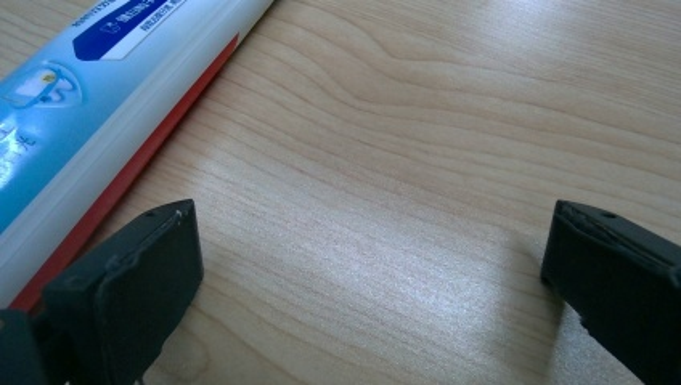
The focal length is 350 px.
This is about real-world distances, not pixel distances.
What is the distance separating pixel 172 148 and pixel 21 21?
0.326ft

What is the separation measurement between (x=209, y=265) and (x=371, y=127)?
2.66 inches

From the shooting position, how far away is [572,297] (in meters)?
0.078

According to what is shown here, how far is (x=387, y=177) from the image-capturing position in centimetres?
11.1

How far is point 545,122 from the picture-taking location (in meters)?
0.120

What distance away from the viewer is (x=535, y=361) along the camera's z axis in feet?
0.288

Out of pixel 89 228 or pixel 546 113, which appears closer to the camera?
pixel 89 228

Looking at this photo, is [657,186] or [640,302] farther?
[657,186]

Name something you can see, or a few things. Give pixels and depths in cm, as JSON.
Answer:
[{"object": "toothpaste tube", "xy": [103, 89], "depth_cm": 9.0}]

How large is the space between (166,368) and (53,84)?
0.251ft

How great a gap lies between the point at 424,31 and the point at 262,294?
11.7 cm

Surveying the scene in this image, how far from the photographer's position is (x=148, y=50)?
0.099 meters

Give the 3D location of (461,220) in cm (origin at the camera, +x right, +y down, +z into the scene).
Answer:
(3.7, 0.8, 10.4)

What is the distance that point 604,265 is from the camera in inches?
2.70

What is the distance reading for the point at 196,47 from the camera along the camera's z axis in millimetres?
110

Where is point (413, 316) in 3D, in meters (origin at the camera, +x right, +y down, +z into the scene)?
(0.020, 0.033, 0.093)

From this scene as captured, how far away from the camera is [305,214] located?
0.347 feet

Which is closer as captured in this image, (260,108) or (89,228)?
(89,228)
